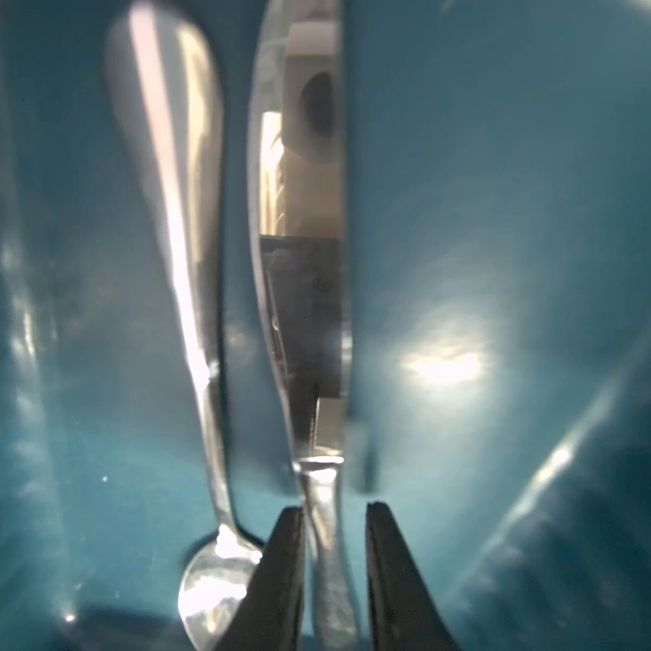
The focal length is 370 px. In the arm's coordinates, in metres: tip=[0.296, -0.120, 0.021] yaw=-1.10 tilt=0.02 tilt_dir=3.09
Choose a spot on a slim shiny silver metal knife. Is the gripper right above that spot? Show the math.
Slim shiny silver metal knife: at (297, 177)
Where the gripper would land: (323, 506)
Error right in the picture ~ -0.004 m
Error up in the picture ~ 0.081 m
Picture right, in the arm's axes = (cos(yaw), sin(yaw)) = (cos(-1.10), sin(-1.10)) = (0.454, -0.891)
Picture up, in the arm's axes = (-sin(yaw), cos(yaw)) = (0.891, 0.454)
Move = error right * picture right + error up * picture up = -0.004 * (0.454, -0.891) + 0.081 * (0.891, 0.454) = (0.070, 0.040) m
New position = tip + move = (0.296, -0.120) + (0.070, 0.040) = (0.366, -0.080) m
Length of the move = sqrt(0.070**2 + 0.040**2) = 0.081 m
Lined up (within 0.02 m)? 0.081 >= 0.02, so no
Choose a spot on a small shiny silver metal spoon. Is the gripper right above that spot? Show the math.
Small shiny silver metal spoon: at (164, 84)
Where the gripper would land: (323, 506)
Error right in the picture ~ -0.024 m
Error up in the picture ~ 0.093 m
Picture right, in the arm's axes = (cos(yaw), sin(yaw)) = (cos(-1.10), sin(-1.10)) = (0.454, -0.891)
Picture up, in the arm's axes = (-sin(yaw), cos(yaw)) = (0.891, 0.454)
Move = error right * picture right + error up * picture up = -0.024 * (0.454, -0.891) + 0.093 * (0.891, 0.454) = (0.072, 0.064) m
New position = tip + move = (0.296, -0.120) + (0.072, 0.064) = (0.368, -0.056) m
Length of the move = sqrt(0.072**2 + 0.064**2) = 0.096 m
Lined up (within 0.02 m)? 0.096 >= 0.02, so no
